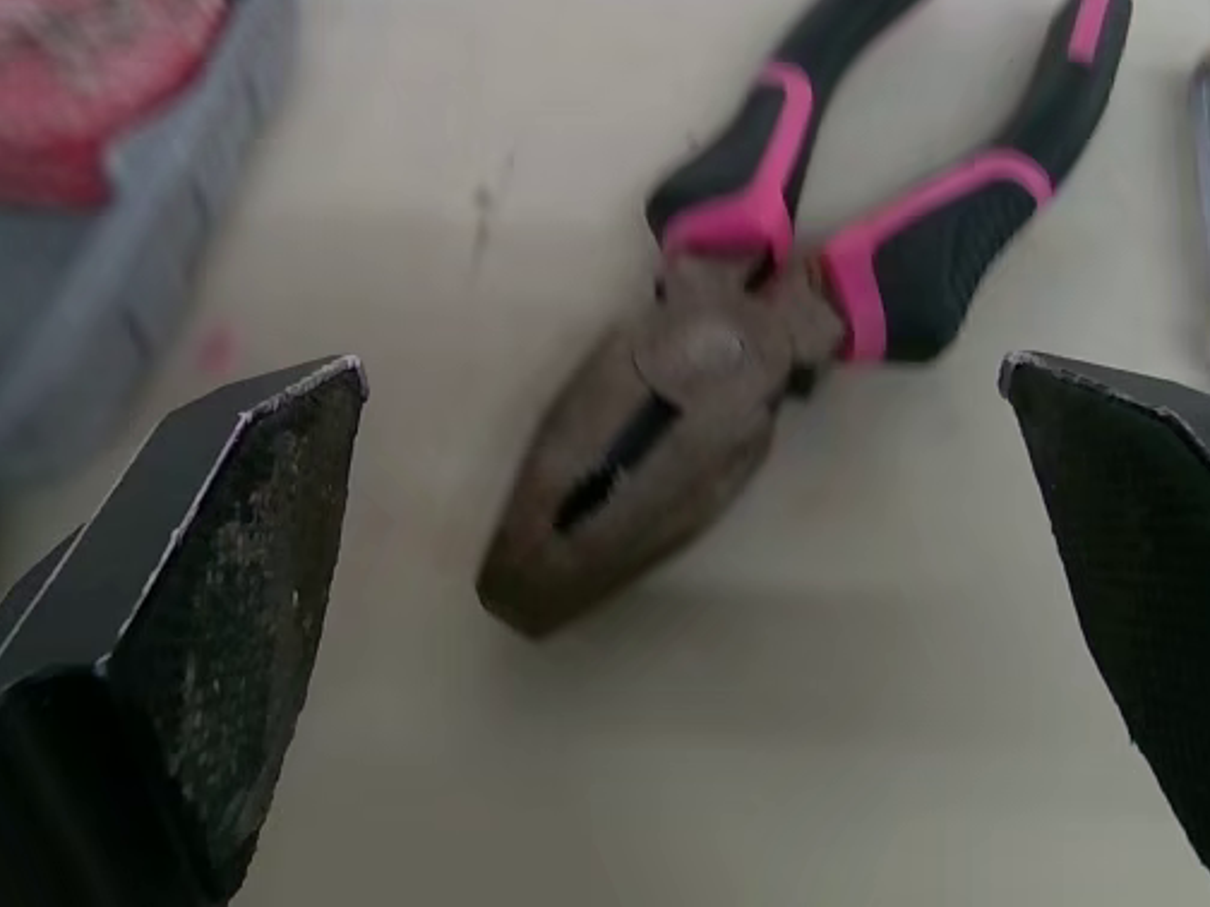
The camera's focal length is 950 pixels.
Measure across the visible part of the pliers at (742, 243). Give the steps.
Physical span ~ 4.2 cm
Endpoints: (665, 177), (880, 361)
Span in pixels = sqrt((880 - 665)**2 + (361 - 177)**2) = 283 px
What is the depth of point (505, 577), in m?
0.113
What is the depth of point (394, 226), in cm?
15.6
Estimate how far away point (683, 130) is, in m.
0.167
